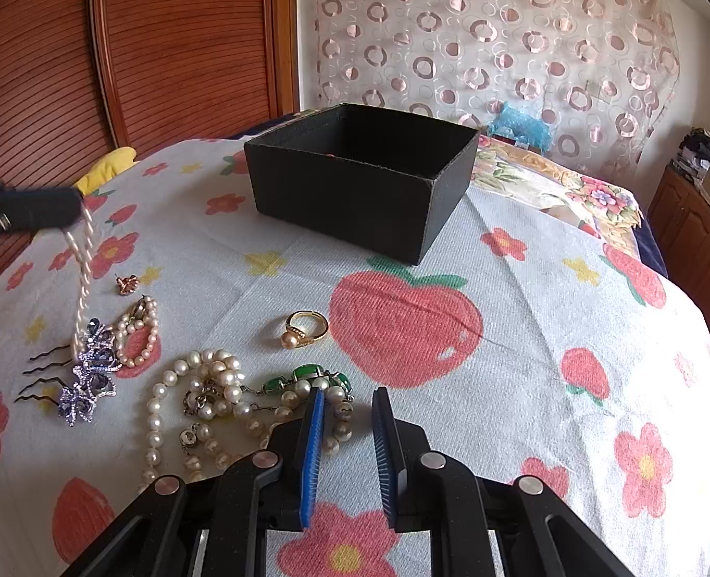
quick q: the small rose-gold earring at (x=127, y=283) under 10 in from the cam?
yes
Determine whether the strawberry-print cloth at (x=532, y=334) is positioned farther from the camera than the blue jewelled hair comb at (x=84, y=376).
yes
depth of the black box at (x=365, y=177)
roughly 6.4 in
What's the z-distance of the spot at (x=423, y=474) from the camera?
roughly 2.7 in
Which object lies further away from the lens, the spot at (x=551, y=426) or the spot at (x=154, y=222)?
the spot at (x=154, y=222)
The spot at (x=513, y=162) — depth?
roughly 40.2 in
I'd like the distance from the camera to the spot at (x=494, y=84).
roughly 58.4 in
